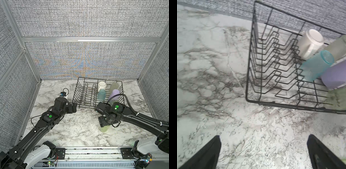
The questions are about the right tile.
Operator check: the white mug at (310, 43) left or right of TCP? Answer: Right.
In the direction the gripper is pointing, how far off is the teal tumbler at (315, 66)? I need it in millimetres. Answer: 257 mm.
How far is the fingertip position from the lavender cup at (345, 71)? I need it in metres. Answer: 0.391 m.
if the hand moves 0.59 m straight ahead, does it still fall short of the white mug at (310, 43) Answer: No.
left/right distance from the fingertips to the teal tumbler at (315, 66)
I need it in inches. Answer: Right: 7.3 in.
